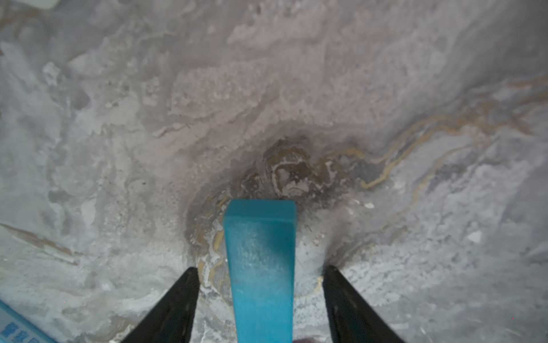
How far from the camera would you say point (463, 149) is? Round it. 7 cm.
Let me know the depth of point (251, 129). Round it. 8 cm.
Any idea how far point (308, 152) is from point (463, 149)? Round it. 6 cm.
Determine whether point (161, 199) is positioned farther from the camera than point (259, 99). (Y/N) Y.
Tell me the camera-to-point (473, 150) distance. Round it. 7 cm.
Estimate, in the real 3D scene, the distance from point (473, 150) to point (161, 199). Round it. 14 cm.
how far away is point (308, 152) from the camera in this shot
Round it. 8 cm.
